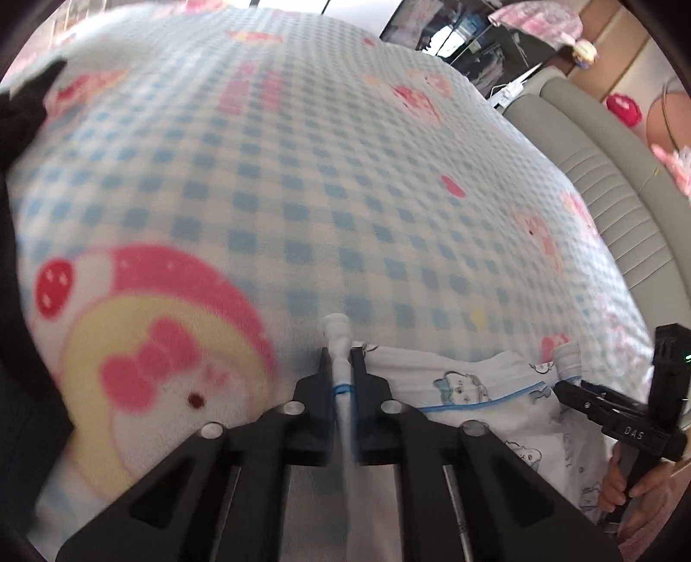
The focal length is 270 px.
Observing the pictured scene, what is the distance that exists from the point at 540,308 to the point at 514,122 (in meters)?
1.151

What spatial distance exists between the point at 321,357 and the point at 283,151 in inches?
6.02

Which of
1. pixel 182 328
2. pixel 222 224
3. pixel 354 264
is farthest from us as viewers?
pixel 354 264

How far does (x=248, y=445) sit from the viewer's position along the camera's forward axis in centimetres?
6.6

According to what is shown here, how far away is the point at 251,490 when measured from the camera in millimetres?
49

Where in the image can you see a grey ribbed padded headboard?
(604,173)

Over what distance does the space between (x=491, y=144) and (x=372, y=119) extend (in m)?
0.410

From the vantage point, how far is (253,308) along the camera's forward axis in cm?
11.5

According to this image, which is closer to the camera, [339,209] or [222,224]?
[222,224]

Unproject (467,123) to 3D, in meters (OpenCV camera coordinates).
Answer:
(0.319, -0.407, 0.519)

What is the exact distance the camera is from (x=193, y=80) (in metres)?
0.196

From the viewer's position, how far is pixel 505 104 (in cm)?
87.6

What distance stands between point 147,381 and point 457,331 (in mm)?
173

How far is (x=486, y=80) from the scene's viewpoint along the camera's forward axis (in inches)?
50.18

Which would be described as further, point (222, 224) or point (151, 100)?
point (151, 100)

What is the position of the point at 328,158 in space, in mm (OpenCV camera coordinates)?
(-8, -105, 200)

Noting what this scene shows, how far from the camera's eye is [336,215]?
16.8 centimetres

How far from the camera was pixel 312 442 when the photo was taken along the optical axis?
7.2 centimetres
